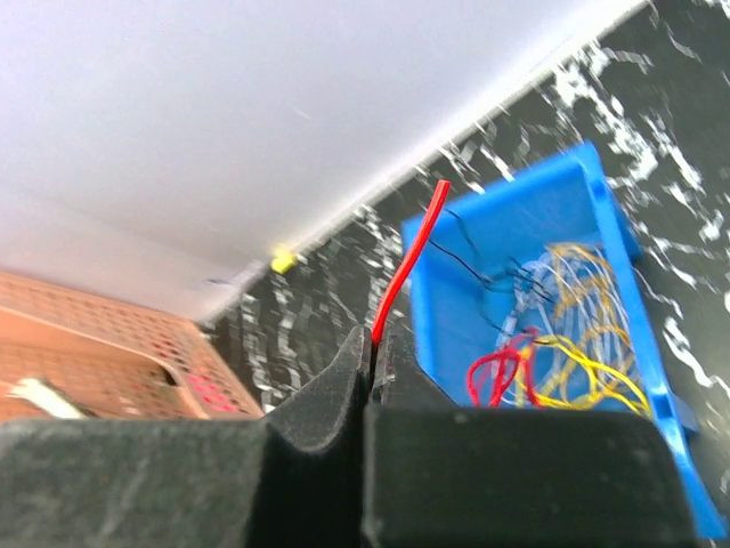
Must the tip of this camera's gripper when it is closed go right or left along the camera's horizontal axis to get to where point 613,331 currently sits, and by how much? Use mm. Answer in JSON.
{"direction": "right", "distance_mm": 180}

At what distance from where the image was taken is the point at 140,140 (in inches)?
19.63

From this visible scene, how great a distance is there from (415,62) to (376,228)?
0.606 feet

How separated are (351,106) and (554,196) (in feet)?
0.814

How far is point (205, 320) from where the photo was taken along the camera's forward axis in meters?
0.736

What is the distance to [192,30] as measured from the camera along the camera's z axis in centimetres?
42.0

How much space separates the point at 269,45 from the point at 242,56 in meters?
0.026

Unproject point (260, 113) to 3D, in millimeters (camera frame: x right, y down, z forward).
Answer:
(-101, -157, 495)

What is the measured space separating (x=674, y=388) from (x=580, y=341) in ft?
0.236

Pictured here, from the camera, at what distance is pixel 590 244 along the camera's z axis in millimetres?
379

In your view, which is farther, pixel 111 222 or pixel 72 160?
pixel 111 222

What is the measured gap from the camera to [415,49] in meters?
0.466

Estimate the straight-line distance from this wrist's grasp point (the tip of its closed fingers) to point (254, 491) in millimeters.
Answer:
112

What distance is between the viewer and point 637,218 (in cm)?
38.8

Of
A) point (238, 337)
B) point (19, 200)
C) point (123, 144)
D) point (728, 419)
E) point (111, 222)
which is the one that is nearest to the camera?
point (728, 419)

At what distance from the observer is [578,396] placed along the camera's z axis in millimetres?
363

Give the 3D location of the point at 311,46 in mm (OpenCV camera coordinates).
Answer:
(-46, -204, 449)

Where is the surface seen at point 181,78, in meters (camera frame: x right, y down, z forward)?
(-0.162, -0.174, 0.453)

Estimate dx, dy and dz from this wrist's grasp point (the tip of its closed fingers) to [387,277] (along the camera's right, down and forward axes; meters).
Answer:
(0.021, -0.015, 0.393)

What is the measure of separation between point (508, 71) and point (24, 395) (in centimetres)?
57.8

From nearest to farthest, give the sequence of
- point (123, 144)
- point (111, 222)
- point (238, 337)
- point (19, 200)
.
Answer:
point (123, 144) < point (19, 200) < point (111, 222) < point (238, 337)

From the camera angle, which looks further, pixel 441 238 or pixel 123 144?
pixel 123 144

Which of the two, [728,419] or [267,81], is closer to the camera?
[728,419]

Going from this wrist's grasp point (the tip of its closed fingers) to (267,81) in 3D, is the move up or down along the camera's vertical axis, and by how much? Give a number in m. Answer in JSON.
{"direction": "up", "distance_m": 0.198}

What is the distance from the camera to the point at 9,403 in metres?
0.637

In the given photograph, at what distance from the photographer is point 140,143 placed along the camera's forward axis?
0.500m

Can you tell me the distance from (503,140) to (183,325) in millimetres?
496
